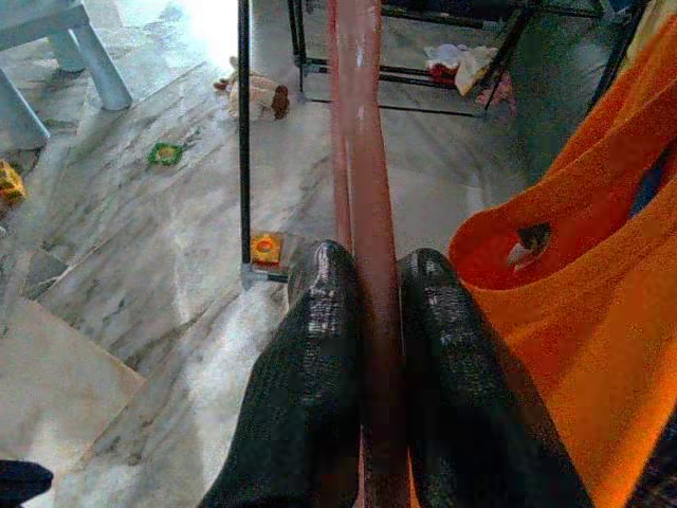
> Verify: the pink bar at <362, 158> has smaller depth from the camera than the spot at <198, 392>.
yes
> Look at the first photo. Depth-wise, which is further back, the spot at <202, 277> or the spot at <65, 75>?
the spot at <65, 75>
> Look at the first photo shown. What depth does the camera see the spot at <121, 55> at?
approx. 126.5 cm
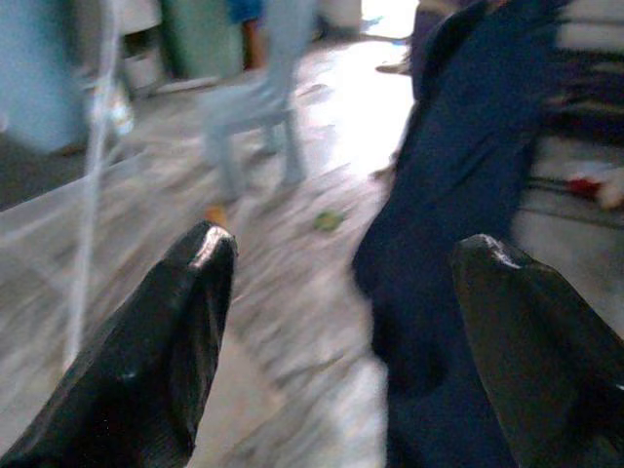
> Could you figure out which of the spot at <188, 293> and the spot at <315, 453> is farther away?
the spot at <315, 453>
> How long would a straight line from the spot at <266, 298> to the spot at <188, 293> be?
approx. 93.6 cm
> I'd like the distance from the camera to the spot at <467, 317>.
approx. 9.5 cm
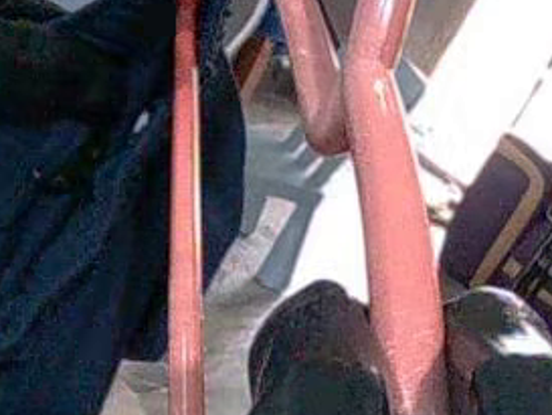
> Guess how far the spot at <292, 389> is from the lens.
approx. 6.7 cm
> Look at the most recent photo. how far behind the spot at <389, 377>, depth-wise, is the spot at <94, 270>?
approx. 24.4 cm
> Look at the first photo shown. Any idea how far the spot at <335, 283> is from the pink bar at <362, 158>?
approx. 3.5 cm
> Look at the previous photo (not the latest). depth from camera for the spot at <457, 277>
approx. 9.9 cm
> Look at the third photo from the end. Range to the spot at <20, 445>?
approx. 68.1 cm
